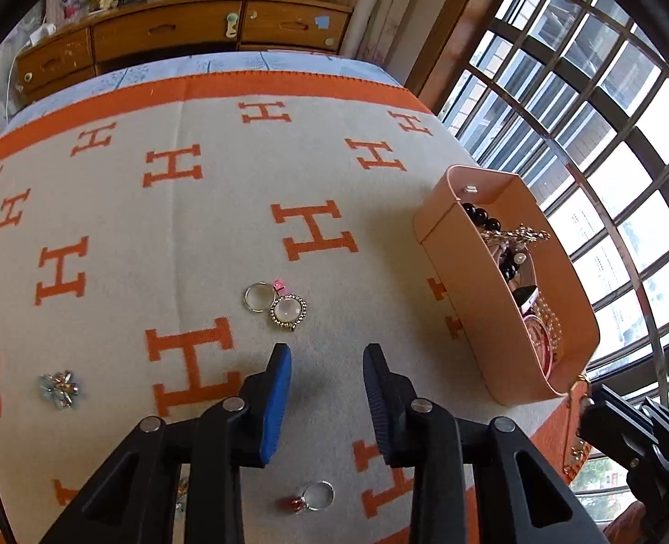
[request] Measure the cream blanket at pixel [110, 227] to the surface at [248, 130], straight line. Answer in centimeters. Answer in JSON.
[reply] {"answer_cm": 13.9}
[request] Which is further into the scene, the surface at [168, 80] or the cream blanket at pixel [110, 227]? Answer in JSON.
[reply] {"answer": "surface at [168, 80]"}
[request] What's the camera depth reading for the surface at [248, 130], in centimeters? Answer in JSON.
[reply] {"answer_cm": 21.3}
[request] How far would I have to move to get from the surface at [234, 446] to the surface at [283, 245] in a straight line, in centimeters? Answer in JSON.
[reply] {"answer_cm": 12.1}
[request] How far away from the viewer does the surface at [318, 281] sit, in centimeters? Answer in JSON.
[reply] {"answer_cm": 16.0}
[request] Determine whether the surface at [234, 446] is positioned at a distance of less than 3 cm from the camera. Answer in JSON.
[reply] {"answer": false}
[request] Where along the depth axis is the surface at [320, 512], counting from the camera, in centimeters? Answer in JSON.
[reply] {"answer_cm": 9.8}
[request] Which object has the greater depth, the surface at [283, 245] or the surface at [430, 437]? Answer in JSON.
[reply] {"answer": "surface at [283, 245]"}
